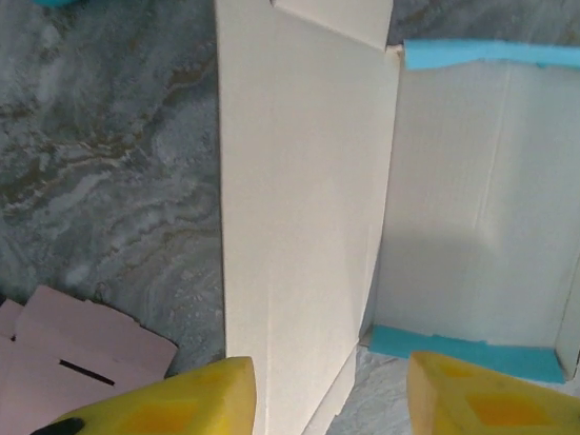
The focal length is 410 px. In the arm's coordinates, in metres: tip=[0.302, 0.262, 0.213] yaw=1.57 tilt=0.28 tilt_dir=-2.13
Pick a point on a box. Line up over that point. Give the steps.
Box: at (425, 192)
Spot straight below the gripper: (398, 187)
Offset right in the picture ≈ 0.018 m
Offset up in the picture ≈ -0.002 m
Picture right, in the arm's axes = (cos(yaw), sin(yaw)) = (cos(1.57), sin(1.57)) = (0.001, 1.000)
Picture up, in the arm's axes = (-sin(yaw), cos(yaw)) = (-1.000, 0.001)
Move = offset right × picture right + offset up × picture up = 0.018 × (0.001, 1.000) + (-0.002) × (-1.000, 0.001) = (0.002, 0.018) m
Goal = tip + move = (0.302, 0.262) + (0.002, 0.018) = (0.304, 0.280) m
Length of the move = √(0.002² + 0.018²) = 0.018 m
Lined up before moving (within 0.02 m)? 0.018 < 0.02, so yes
